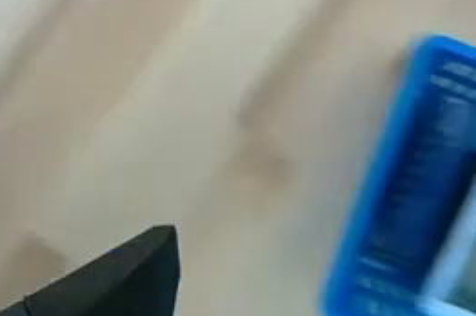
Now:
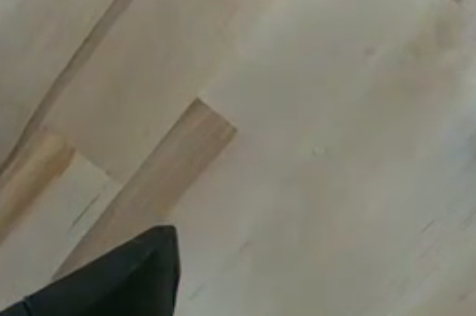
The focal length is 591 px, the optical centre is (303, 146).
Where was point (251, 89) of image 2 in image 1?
[77, 221]
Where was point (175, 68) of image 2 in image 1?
[6, 208]
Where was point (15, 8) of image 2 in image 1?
out of view
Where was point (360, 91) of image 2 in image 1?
[175, 215]
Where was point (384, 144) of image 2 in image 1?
[202, 260]
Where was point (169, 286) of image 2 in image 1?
on the gripper
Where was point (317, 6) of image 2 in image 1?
[129, 144]
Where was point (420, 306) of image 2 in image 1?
out of view
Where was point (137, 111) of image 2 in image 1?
out of view
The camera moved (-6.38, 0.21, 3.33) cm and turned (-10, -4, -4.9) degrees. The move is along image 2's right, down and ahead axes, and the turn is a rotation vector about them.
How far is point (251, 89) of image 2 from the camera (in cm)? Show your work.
Match in image 1: (77, 221)
Lens distortion: small
With the camera's turn undone = (77, 221) rotated by (10, 4, 4.9) degrees = (123, 100)
Shift in x = 123 - 251 = -128 px
Pixels from centre = 123 - 303 = -180 px
Depth = (focal length · move right - pixels from centre · move ahead) / shift = (591 · (-6.38) - (-180) · 3.33) / (-128) = (-3770.58 - (-599.4)) / (-128) = -3171.18 / (-128) = 24.8 cm
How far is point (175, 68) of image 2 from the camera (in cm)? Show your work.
Match in image 1: (6, 208)
Lens distortion: small
With the camera's turn undone = (6, 208) rotated by (10, 4, 4.9) degrees = (56, 81)
Shift in x = 56 - 175 = -119 px
Pixels from centre = 56 - 303 = -247 px
Depth = (focal length · move right - pixels from centre · move ahead) / shift = (591 · (-6.38) - (-247) · 3.33) / (-119) = (-3770.58 - (-822.51)) / (-119) = -2948.07 / (-119) = 24.8 cm
